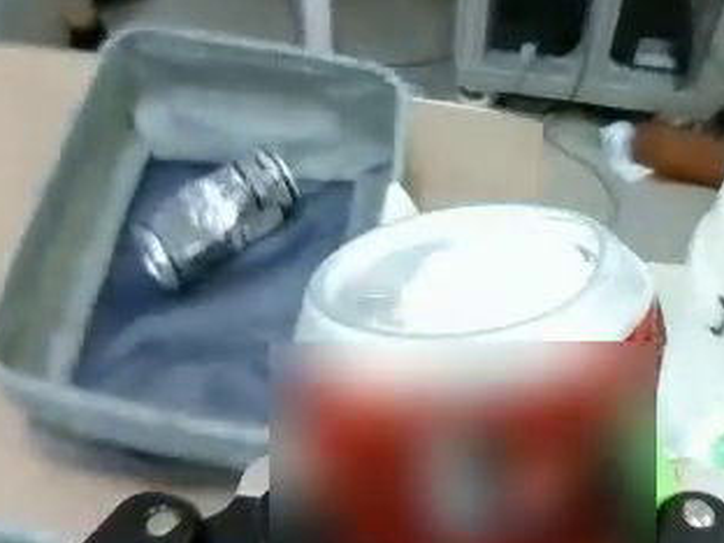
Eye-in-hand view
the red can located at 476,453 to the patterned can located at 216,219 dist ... 496 millimeters
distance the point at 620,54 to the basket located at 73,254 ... 1529 millimeters
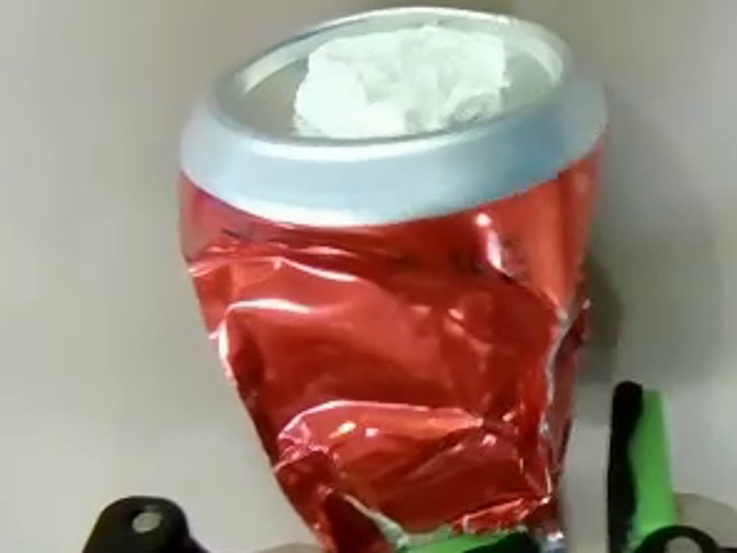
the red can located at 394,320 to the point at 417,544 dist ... 33 millimeters
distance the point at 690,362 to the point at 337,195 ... 88 millimeters
